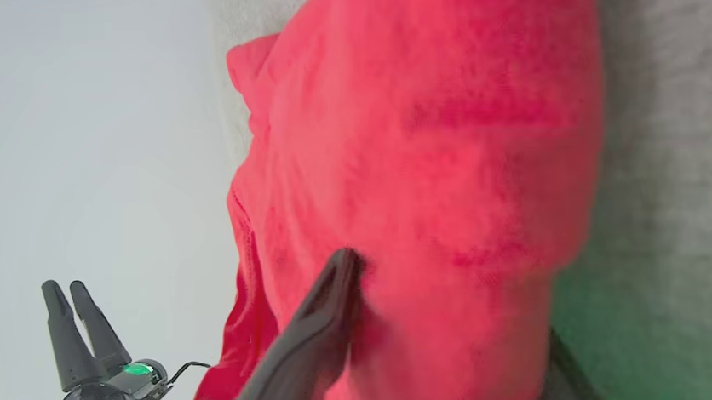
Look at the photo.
The distance from the camera to the surface at 34,184 comes out to 807mm.
The surface at 622,233 lies at a distance from the surface at 54,96 of about 969mm.
The real-world distance between the surface at 47,104 and the surface at 66,202 is approximately 175mm.
